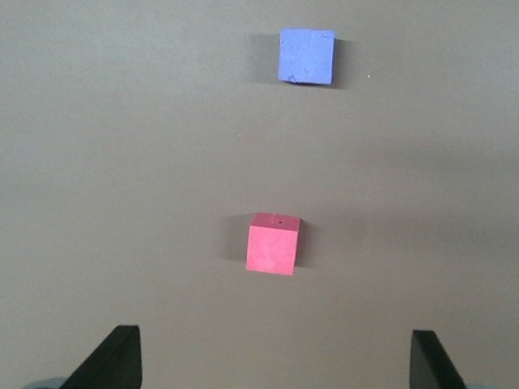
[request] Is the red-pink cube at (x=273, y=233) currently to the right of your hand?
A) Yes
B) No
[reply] B) No
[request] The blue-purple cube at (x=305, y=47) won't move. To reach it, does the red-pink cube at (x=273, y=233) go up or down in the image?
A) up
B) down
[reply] A) up
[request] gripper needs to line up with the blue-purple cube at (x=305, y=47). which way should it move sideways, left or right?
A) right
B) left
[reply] A) right
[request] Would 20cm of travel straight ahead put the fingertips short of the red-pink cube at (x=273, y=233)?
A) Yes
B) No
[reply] A) Yes
